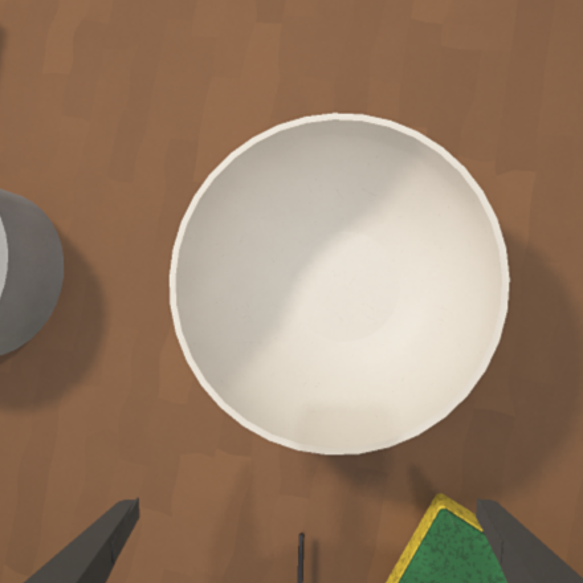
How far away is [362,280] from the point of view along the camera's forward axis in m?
0.294

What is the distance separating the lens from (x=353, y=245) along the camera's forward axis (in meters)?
0.296

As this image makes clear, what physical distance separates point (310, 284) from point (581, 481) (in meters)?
0.181

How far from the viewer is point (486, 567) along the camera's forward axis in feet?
0.818

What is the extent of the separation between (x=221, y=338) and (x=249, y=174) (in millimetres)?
90

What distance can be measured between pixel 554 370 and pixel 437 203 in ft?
0.369

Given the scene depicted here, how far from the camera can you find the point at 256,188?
0.922 feet

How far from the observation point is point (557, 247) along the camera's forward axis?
0.276 metres

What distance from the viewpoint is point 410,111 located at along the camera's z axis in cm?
29.7

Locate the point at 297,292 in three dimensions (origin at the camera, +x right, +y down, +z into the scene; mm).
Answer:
(4, 0, 302)

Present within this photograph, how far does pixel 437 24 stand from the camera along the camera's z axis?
297mm

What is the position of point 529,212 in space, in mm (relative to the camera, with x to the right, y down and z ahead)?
(136, -45, 280)

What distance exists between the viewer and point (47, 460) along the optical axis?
33.3 cm

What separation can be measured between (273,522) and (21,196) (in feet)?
0.856

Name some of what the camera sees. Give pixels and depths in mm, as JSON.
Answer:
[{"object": "sponge", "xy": [449, 581], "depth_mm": 253}, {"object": "bowl", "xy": [339, 284], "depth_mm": 297}]
